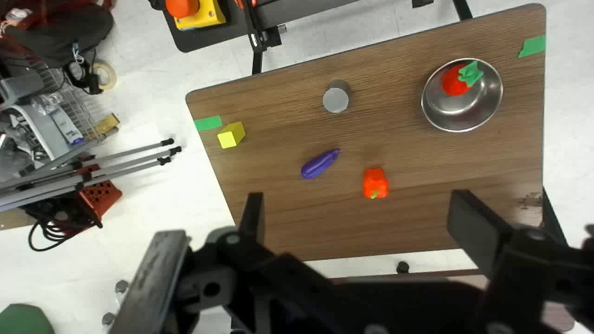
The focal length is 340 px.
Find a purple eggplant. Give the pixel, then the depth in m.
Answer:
(320, 163), 0.662 m

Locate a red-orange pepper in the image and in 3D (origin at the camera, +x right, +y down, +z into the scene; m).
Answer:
[375,183], at (0.144, 0.028, 0.634)

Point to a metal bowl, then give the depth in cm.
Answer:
(461, 118), 58.7 cm

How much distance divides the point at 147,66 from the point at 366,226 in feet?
3.757

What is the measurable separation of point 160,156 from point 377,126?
1168 millimetres

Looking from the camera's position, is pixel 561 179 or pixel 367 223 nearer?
pixel 367 223

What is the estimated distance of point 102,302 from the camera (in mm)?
2189

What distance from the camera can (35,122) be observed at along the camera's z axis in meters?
1.323

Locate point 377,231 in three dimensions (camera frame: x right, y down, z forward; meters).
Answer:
(0.172, 0.137, 0.733)

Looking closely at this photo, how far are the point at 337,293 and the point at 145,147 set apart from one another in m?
1.612

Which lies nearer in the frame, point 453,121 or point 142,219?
point 453,121

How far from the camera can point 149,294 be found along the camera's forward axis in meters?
0.087

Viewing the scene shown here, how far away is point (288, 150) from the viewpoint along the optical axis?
27.21 inches

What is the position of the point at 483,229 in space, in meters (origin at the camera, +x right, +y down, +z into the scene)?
(0.072, 0.024, 0.133)

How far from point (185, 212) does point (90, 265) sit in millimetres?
839

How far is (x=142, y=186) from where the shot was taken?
5.560 ft

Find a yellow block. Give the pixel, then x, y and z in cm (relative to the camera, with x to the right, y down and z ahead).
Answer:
(231, 135), at (-12.4, -6.2, 63.5)

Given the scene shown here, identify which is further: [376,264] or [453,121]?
[376,264]

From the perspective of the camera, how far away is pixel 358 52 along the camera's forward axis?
58.5 cm

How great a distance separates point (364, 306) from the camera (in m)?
0.077

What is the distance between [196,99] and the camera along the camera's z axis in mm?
683
